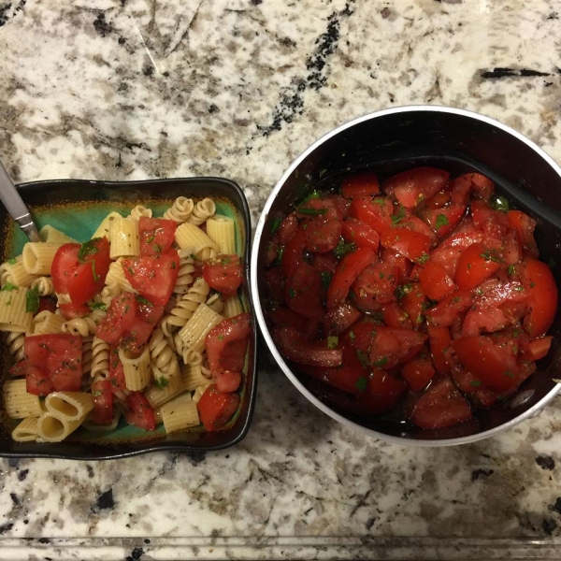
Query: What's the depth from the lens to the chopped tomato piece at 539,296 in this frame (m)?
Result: 0.465 m.
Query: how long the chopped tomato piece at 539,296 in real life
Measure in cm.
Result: 4.6 cm.
